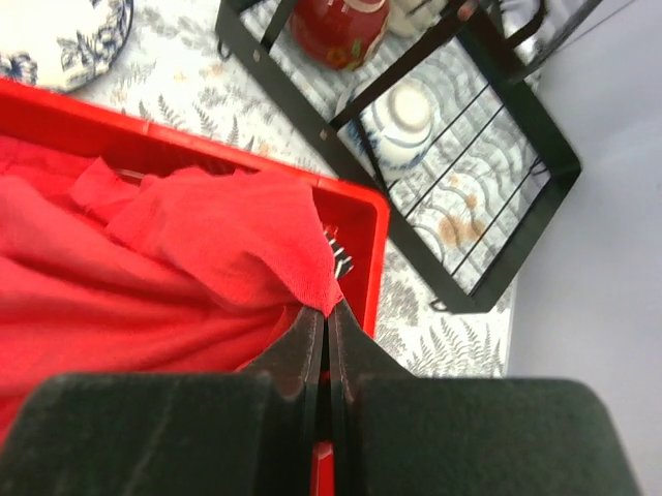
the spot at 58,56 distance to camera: 35.2 cm.
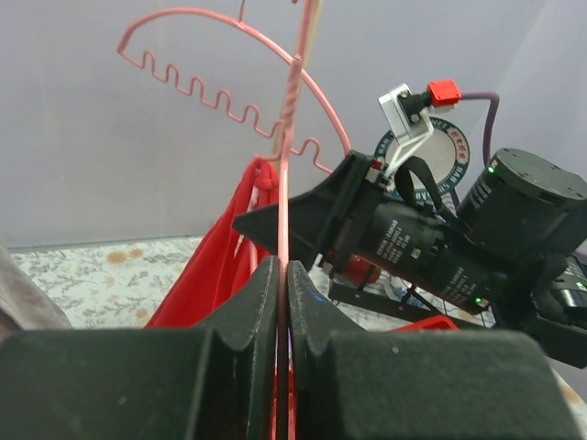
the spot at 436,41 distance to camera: 79.0 cm.
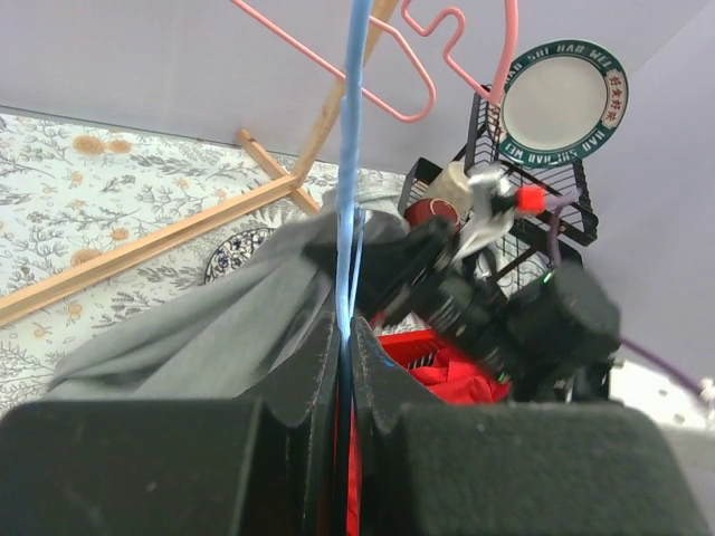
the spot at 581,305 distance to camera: 30.2 cm.
